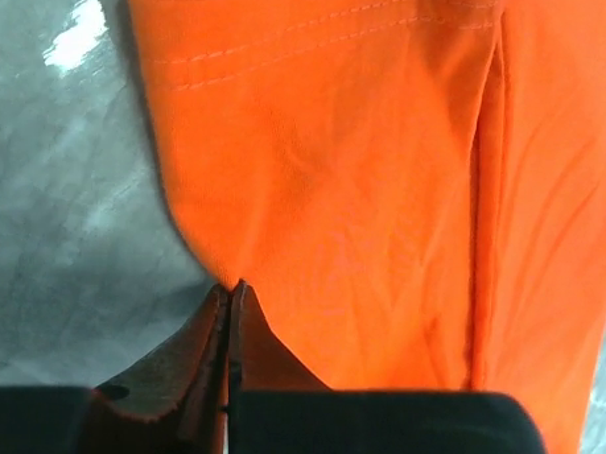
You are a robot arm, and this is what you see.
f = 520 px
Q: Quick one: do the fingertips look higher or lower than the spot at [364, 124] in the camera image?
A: In the camera image, the fingertips appear lower than the spot at [364, 124].
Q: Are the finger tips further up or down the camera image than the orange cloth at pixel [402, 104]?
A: In the camera image, the finger tips appear further down.
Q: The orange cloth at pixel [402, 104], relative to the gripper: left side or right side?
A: My answer: right.
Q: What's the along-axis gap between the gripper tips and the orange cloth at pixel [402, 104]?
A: I'd say 0.047 m.
